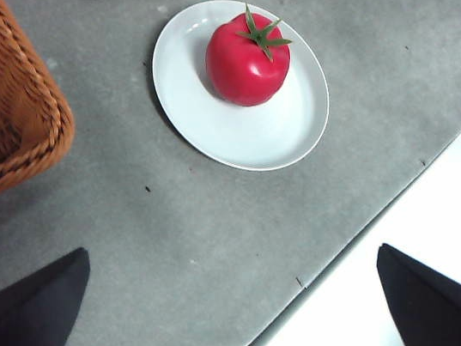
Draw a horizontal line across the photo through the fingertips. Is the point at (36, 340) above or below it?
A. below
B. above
A
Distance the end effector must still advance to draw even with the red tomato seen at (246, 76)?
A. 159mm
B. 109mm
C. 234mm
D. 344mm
C
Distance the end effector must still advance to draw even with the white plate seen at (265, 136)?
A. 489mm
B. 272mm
B
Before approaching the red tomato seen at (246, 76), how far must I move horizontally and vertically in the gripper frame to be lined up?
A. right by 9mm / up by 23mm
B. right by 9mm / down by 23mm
A
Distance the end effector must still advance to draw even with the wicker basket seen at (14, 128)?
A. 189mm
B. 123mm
A
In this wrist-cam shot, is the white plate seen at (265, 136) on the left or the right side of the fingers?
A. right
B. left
A
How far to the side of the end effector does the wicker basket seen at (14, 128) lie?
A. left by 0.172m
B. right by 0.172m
A
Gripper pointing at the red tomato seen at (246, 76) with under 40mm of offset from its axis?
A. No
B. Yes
B
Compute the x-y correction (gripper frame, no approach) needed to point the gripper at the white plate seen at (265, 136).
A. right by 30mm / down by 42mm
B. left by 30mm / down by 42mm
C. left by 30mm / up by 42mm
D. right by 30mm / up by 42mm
A
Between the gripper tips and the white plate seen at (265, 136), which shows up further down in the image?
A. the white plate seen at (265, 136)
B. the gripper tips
B
